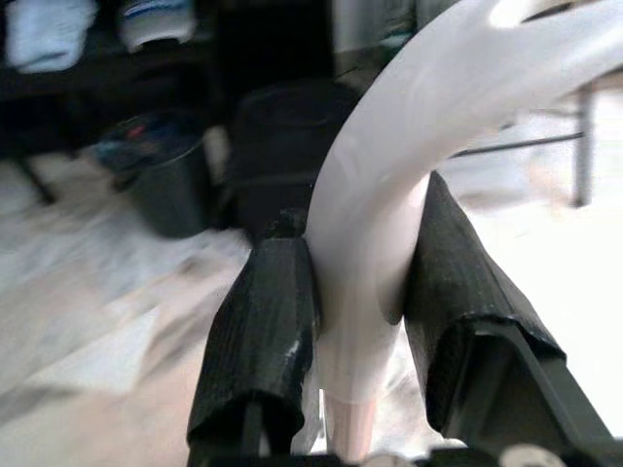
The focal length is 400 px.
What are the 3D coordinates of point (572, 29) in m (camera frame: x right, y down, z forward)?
(0.047, -0.036, 0.072)

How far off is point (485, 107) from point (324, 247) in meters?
0.047

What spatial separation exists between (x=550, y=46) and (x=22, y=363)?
3.652 ft

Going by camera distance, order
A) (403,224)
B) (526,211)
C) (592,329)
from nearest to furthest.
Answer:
1. (403,224)
2. (592,329)
3. (526,211)

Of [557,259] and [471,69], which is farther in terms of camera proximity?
[557,259]

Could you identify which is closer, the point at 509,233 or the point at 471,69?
the point at 471,69

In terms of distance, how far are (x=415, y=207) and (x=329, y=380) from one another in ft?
0.181

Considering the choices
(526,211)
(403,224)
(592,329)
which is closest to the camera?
(403,224)

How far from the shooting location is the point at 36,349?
896mm

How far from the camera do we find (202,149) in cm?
94.5

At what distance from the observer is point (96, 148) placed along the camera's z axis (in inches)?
37.38

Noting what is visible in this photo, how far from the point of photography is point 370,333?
0.082m

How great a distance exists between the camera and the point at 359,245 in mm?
65

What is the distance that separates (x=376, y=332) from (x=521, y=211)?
108.7 centimetres

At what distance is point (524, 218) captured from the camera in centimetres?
101.4

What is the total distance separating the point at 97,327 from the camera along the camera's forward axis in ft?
3.003

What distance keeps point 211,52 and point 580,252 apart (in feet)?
3.290

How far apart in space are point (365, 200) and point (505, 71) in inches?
1.71

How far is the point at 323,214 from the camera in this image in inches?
2.68

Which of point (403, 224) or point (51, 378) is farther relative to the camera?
point (51, 378)

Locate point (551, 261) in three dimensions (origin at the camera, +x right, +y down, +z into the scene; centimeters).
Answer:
(55.5, 7.9, 92.1)

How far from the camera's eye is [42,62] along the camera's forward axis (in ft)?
2.954

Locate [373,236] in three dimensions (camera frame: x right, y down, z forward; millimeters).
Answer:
(10, 2, 64)
